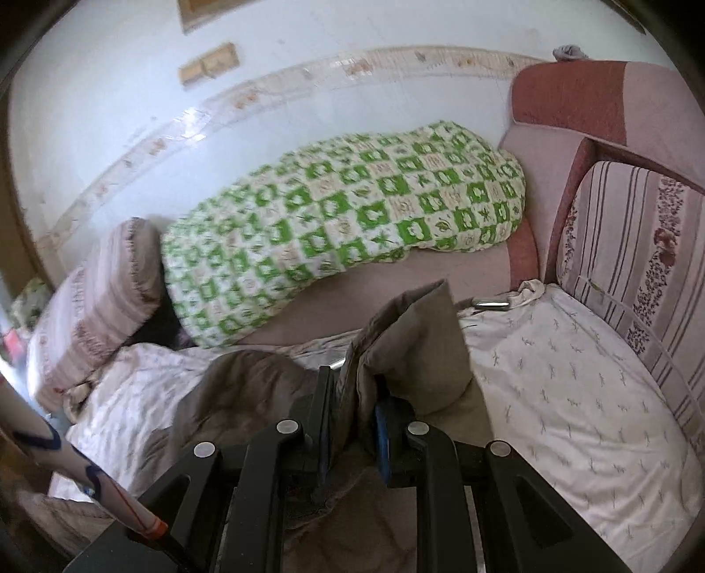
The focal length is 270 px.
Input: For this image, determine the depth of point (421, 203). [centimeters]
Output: around 38.5 centimeters
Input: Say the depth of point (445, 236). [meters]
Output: around 0.387 meters
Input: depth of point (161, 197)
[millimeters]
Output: around 638 millimeters
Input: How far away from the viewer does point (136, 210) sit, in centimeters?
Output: around 64.6 centimeters
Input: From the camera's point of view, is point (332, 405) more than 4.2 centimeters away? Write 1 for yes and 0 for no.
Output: 1
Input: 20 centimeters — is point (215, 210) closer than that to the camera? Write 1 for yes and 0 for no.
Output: 0
